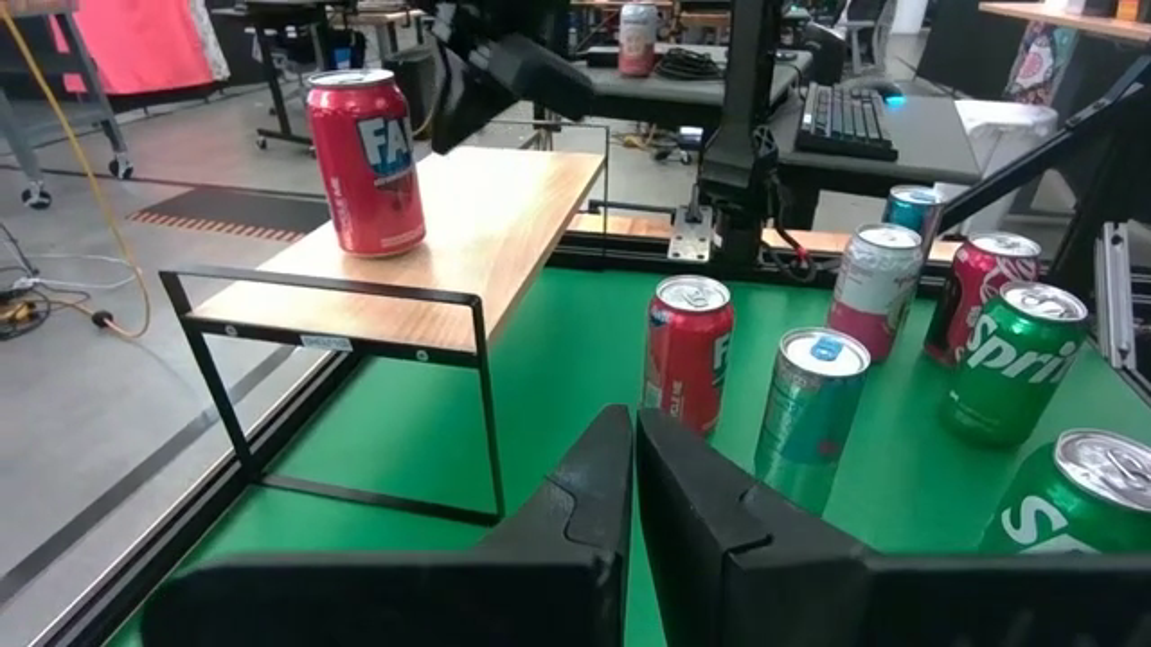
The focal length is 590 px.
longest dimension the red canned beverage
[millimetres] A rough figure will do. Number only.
124
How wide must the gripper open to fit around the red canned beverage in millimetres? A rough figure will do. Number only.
61
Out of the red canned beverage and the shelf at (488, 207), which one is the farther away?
shelf
